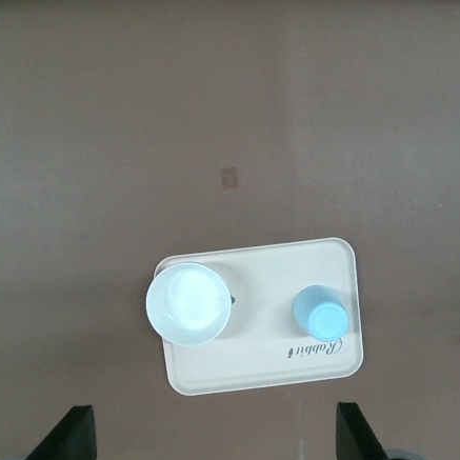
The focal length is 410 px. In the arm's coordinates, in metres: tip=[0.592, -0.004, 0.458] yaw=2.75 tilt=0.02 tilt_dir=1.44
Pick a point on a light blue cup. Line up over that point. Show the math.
Light blue cup: at (320, 314)
Spot straight below the gripper: (235, 264)
Error right in the picture ≈ 0.113 m
Error up in the picture ≈ -0.057 m
Picture right, in the arm's axes = (cos(yaw), sin(yaw)) = (cos(2.75), sin(2.75)) = (-0.924, 0.382)
Picture up, in the arm's axes = (-sin(yaw), cos(yaw)) = (-0.382, -0.924)
Move = error right * picture right + error up * picture up = 0.113 * (-0.924, 0.382) + (-0.057) * (-0.382, -0.924) = (-0.083, 0.096) m
Target = tip + move = (0.592, -0.004) + (-0.083, 0.096) = (0.509, 0.092) m
Distance to move = sqrt((-0.083)^2 + 0.096^2) = 0.127 m
Lined up to begin with (within 0.02 m)? 0.127 >= 0.02, so no
